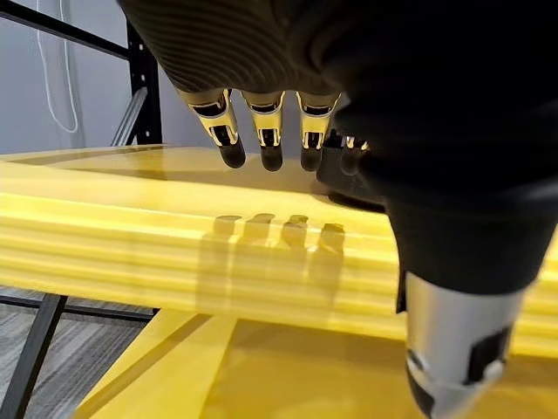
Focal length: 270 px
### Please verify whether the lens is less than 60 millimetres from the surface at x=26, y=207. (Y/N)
N

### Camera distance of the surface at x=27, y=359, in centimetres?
41.6 centimetres

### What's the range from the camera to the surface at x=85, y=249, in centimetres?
13.9 centimetres

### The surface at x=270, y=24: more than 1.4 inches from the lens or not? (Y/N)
Y

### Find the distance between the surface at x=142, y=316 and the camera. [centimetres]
98.3 centimetres

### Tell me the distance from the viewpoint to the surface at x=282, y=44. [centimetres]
6.6 centimetres

